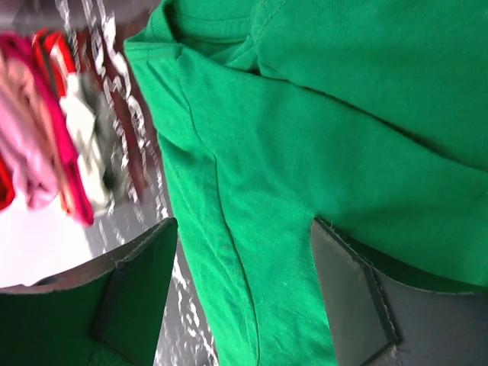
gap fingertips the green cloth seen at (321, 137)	5.7 cm.
